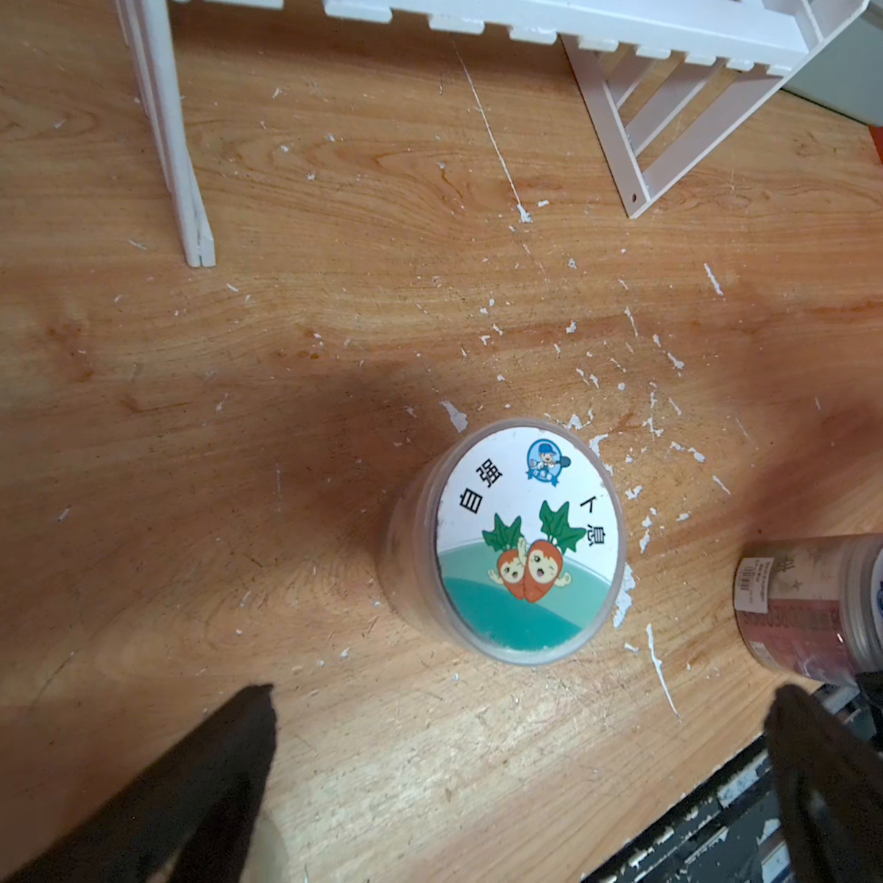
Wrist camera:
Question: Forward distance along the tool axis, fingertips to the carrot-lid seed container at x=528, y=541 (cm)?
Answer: Close to 8.0 cm.

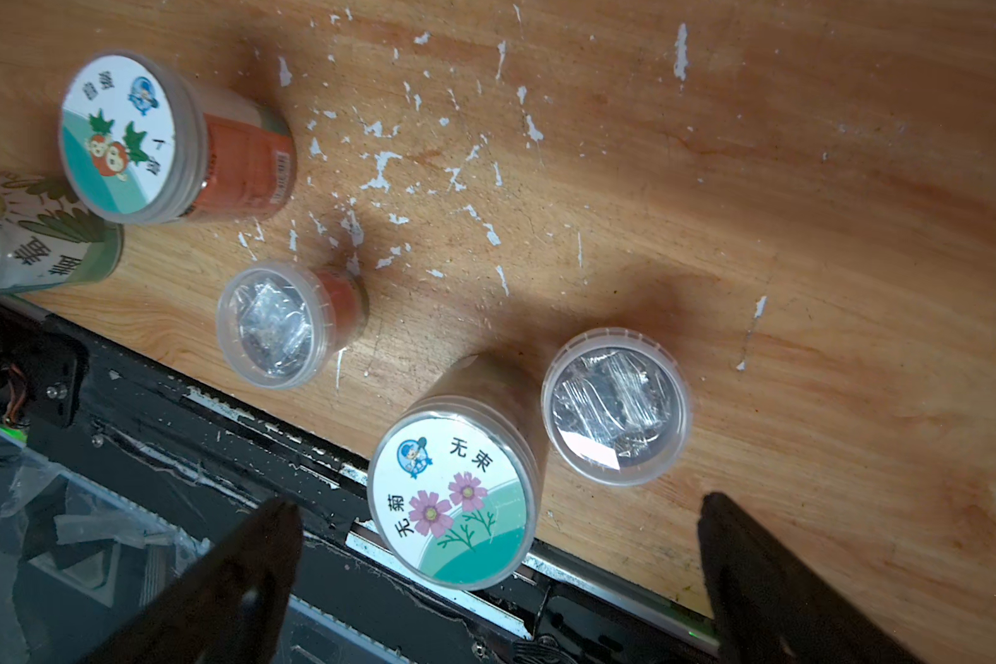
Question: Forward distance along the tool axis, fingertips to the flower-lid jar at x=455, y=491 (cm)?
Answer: Close to 7.2 cm.

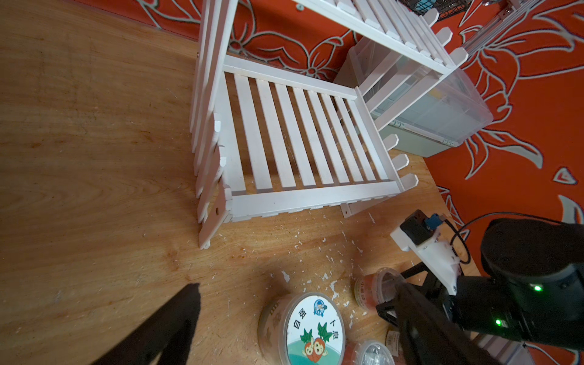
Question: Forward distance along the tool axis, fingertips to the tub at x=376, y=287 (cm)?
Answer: Close to 16.4 cm.

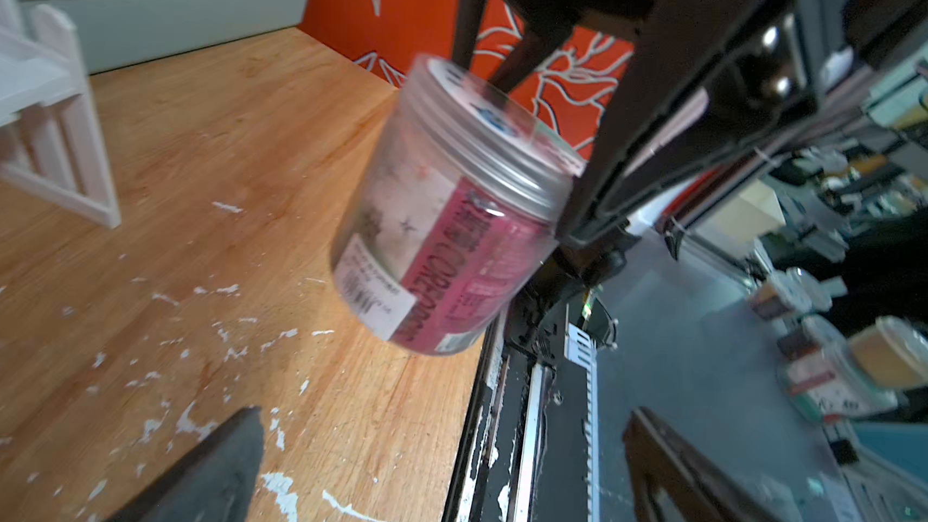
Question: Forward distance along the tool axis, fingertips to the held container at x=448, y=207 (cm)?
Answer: Close to 4.9 cm.

